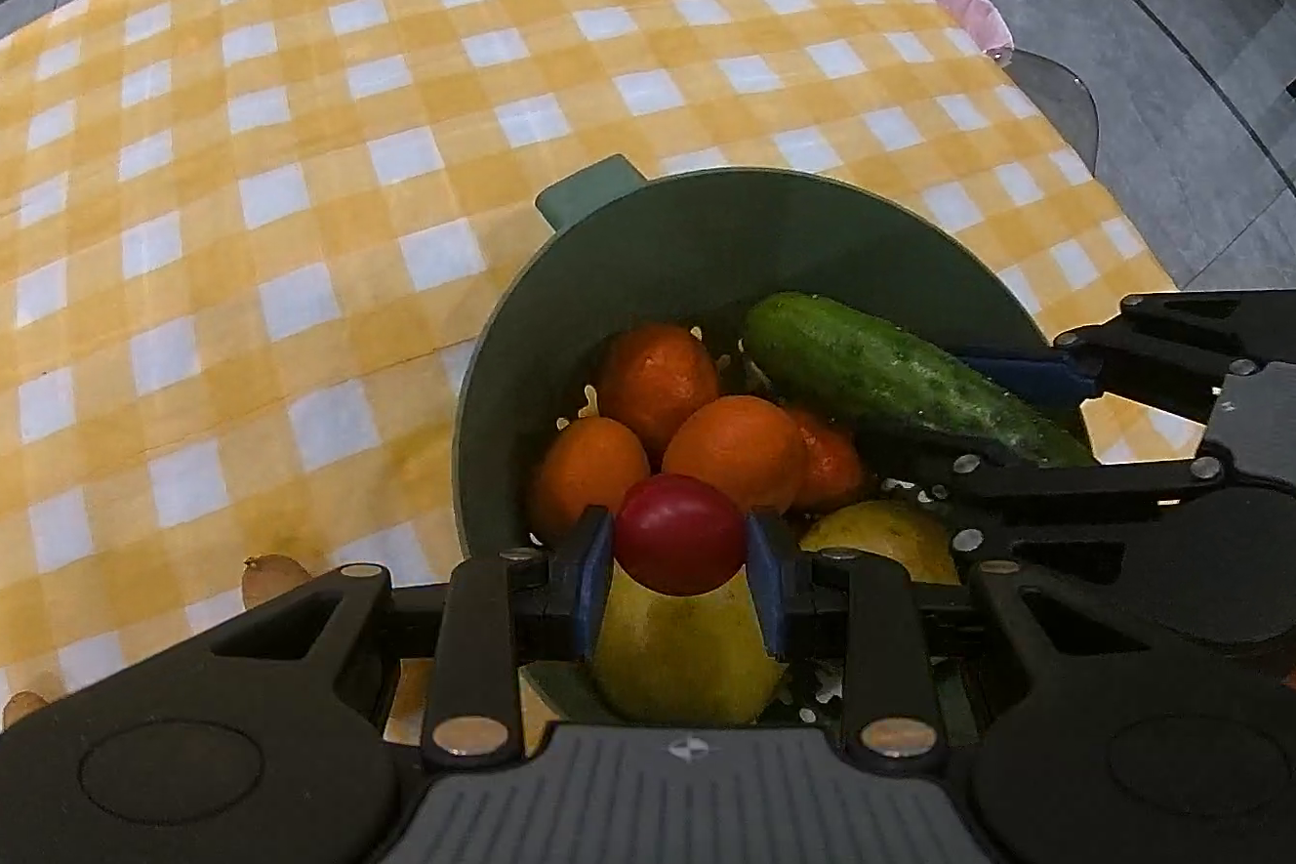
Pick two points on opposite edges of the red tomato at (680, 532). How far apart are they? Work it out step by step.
True size ≈ 2.6 cm
Edge pixels: (678, 595), (683, 475)
Size in the image = √((683 − 678)² + (595 − 475)²) = 120 px
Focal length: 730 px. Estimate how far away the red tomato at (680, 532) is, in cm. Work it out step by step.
Distance from the camera = focal length × true size / size in the image = 730 × 2.6 / 120 = 15.8 cm
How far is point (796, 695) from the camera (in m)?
0.203
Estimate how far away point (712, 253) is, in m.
0.248
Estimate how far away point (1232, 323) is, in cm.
16.3
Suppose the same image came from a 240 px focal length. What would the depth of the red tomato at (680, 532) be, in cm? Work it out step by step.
Distance from the camera = focal length × true size / size in the image = 240 × 2.6 / 120 = 5.2 cm
